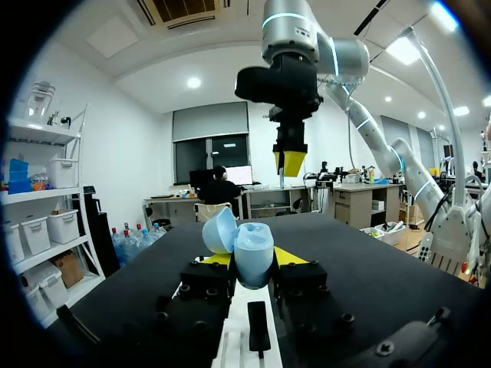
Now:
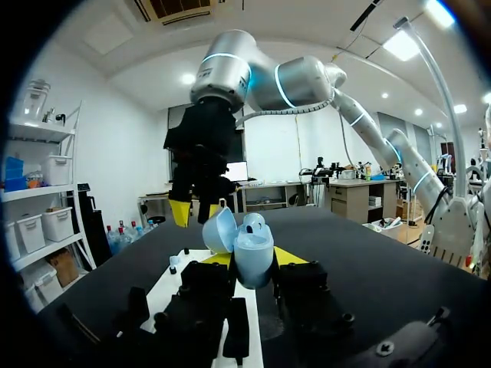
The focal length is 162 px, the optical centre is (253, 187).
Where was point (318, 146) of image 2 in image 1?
[323, 150]
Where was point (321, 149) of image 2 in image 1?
[326, 153]
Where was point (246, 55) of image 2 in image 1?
moved
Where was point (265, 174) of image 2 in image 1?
[269, 178]
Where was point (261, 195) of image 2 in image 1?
[265, 199]
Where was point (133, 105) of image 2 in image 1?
[139, 108]
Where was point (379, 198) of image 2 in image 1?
[382, 202]
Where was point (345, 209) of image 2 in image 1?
[348, 213]
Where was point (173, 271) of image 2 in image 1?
hidden
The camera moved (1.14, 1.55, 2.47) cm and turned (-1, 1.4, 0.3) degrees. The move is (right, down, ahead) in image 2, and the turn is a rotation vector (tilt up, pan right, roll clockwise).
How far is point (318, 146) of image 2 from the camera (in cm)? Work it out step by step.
Match in image 1: (323, 150)
Lens distortion: too large to triangulate
Estimated depth: about 280.3 cm
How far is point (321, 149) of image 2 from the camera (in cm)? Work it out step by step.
Match in image 1: (326, 153)
Lens distortion: too large to triangulate
Estimated depth: about 280.1 cm
